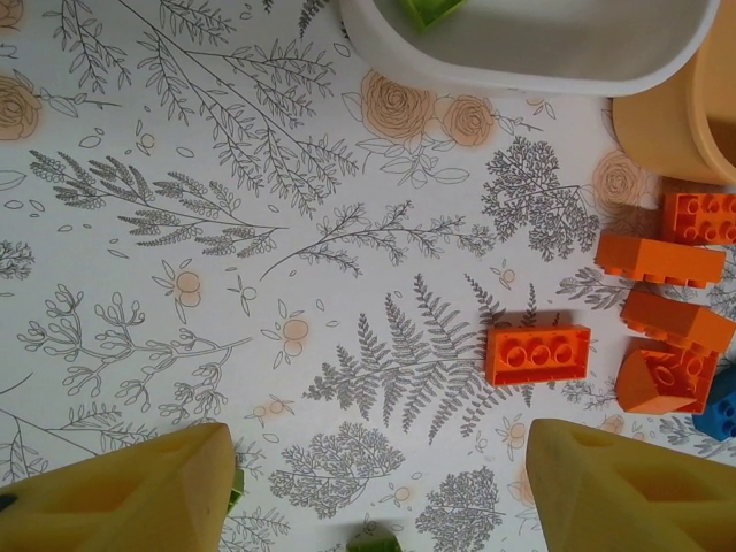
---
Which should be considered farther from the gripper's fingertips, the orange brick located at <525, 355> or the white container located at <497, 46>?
the white container

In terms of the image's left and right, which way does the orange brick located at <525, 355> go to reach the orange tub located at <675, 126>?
right

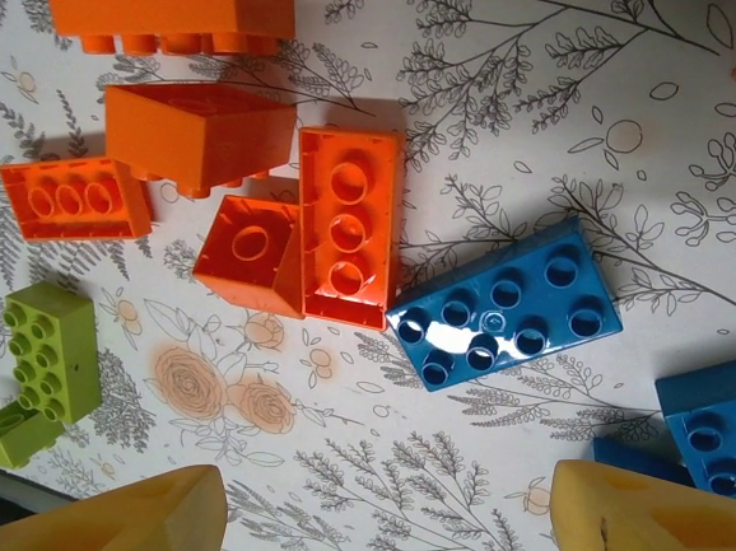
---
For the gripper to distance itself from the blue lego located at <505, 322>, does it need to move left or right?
left

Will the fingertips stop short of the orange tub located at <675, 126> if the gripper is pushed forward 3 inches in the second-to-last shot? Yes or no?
yes

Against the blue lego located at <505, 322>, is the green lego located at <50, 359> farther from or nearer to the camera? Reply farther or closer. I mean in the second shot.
farther

